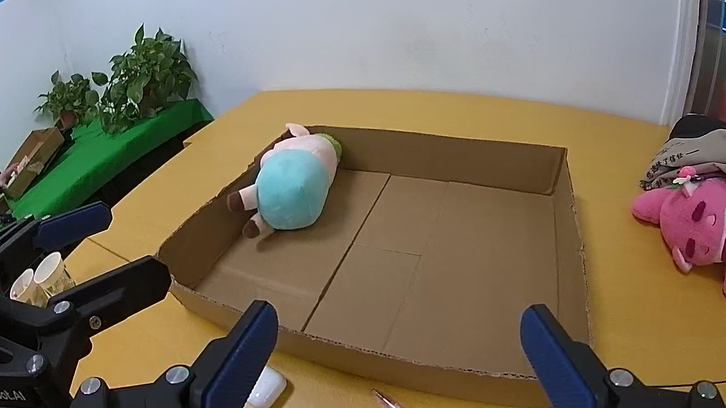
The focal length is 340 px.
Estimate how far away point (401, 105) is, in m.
0.85
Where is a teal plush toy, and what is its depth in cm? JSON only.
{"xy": [288, 194], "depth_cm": 39.6}
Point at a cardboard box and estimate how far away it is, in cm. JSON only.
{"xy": [427, 254], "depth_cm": 40.7}
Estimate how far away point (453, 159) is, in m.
0.50
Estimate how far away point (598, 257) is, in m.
0.39
